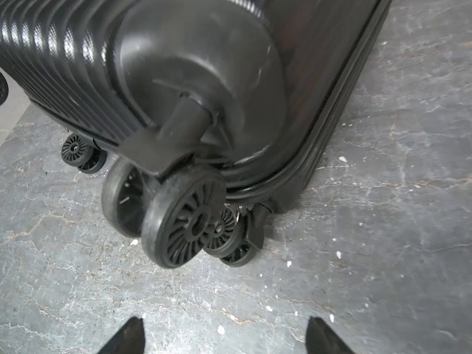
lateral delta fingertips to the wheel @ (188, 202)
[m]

0.02 m left, approximately.

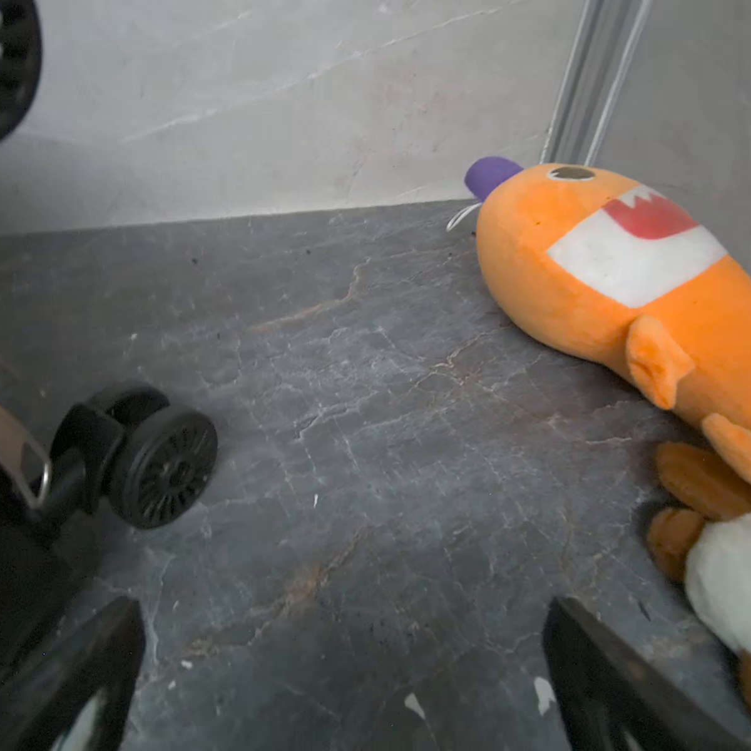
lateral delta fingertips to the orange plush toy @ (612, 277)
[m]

0.13 m right, approximately.

